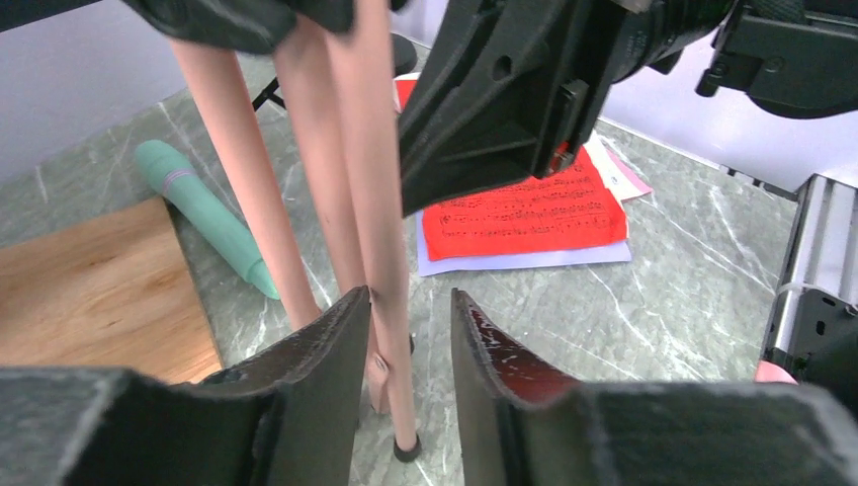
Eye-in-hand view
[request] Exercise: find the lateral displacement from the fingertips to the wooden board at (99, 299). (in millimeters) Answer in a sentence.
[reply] The side offset from the fingertips to the wooden board at (99, 299) works out to 273 millimeters to the left.
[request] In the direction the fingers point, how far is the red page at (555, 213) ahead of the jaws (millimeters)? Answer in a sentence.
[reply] In the gripper's forward direction, the gap from the tips to the red page at (555, 213) measures 234 millimeters.
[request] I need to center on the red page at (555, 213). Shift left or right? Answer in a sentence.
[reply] Relative to the gripper, the red page at (555, 213) is on the right.
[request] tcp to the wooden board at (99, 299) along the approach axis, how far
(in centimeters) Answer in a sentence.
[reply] The axial distance from the jaws to the wooden board at (99, 299) is 11.3 centimeters.
